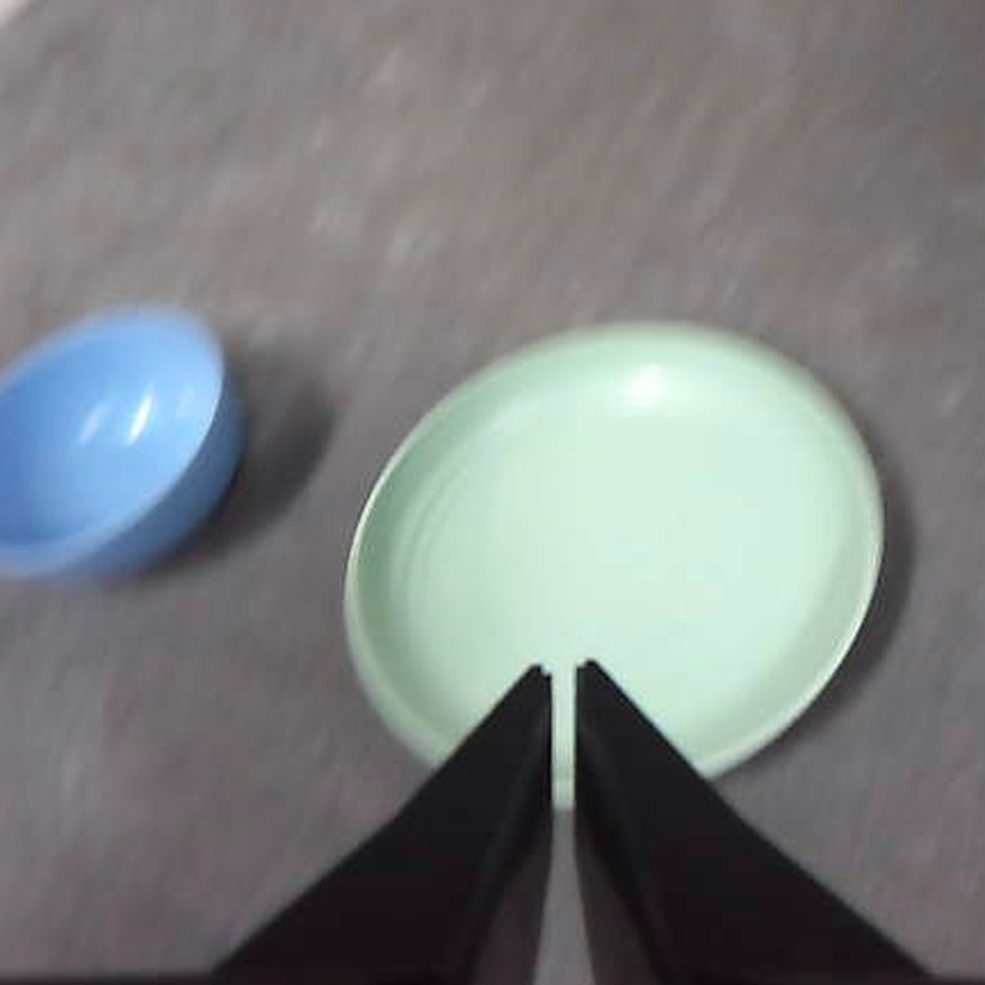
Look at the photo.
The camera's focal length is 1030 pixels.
Input: Would the tool's pointing direction hit within 1.7 in of the plate seen at x=614, y=525?
A) No
B) Yes
Output: A)
Input: By how much should the gripper move forward to bring its tips level with the bowl seen at x=92, y=443?
A) 14 in
B) 4 in
C) 7 in
Output: A)
Input: How far to the left or right of where the gripper is pointing is the bowl seen at x=92, y=443?
A) left: 9 in
B) right: 9 in
Output: A)
